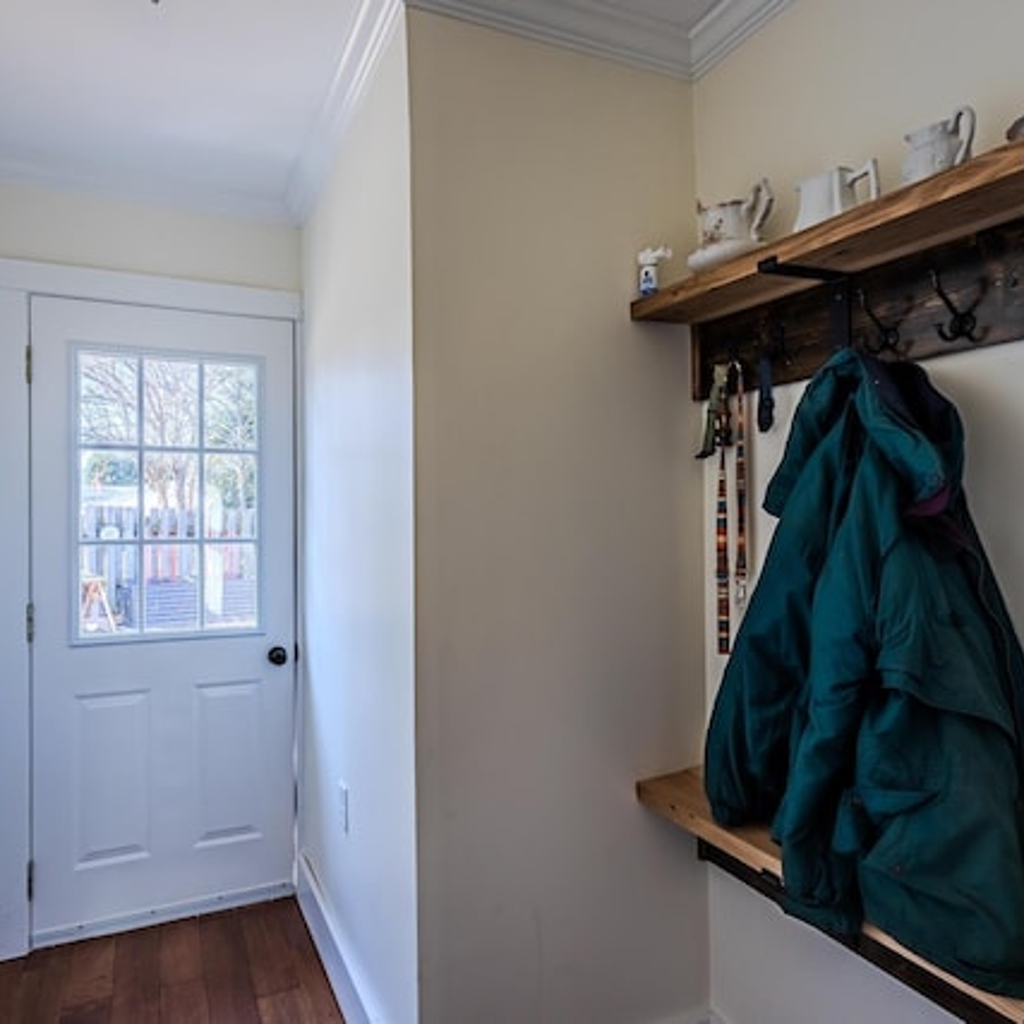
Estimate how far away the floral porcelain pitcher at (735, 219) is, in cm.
139.2
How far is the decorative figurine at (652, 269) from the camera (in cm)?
153.7
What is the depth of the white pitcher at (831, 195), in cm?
120.0
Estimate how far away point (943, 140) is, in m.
1.036
